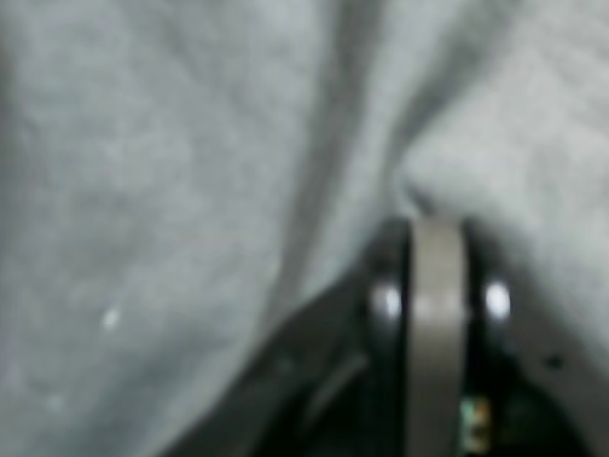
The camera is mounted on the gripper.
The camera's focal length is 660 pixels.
- estimated depth of the surface at [293, 227]: 13 cm
- distance camera to the surface at [312, 126]: 14 cm
- the surface at [157, 74] distance to camera: 15 cm
- distance the surface at [255, 81] to the surface at [293, 227]: 3 cm
- depth reading for the surface at [59, 24]: 15 cm
